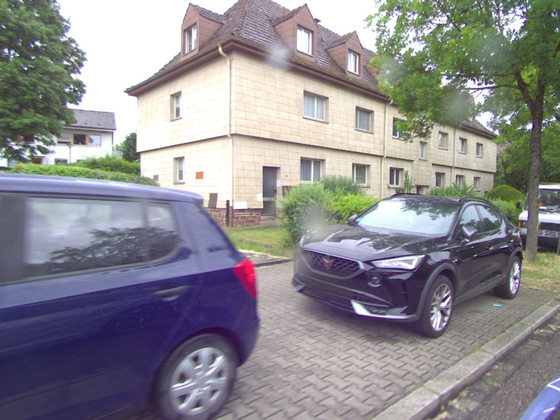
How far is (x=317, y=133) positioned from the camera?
1545 cm

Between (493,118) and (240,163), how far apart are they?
319 inches

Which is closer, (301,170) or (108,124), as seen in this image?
(301,170)

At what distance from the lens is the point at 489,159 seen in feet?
102

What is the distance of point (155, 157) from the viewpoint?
17.2 m

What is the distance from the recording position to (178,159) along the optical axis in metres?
16.0

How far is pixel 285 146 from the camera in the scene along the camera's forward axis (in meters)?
14.4

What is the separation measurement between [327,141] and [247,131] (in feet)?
15.0

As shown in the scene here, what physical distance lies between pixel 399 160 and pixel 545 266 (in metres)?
12.9

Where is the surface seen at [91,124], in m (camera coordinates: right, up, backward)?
(-19.94, 8.75, -37.81)

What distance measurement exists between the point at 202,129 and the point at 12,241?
41.6ft

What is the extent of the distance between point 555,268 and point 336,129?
9982 millimetres

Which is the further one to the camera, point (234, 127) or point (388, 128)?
point (388, 128)

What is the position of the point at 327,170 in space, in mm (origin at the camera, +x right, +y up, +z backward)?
(2075, 1671, -16259)

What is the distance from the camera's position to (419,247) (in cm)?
398

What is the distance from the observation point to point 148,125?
677 inches

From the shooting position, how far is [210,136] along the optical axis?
1353 centimetres

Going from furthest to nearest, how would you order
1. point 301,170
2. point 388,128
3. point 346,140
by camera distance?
1. point 388,128
2. point 346,140
3. point 301,170

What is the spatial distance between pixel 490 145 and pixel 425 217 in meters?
29.1

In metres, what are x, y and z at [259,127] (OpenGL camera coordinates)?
(-0.74, 2.88, -13.20)

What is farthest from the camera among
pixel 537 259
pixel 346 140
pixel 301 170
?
pixel 346 140

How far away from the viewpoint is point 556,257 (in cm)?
982

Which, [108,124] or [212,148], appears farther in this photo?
[108,124]
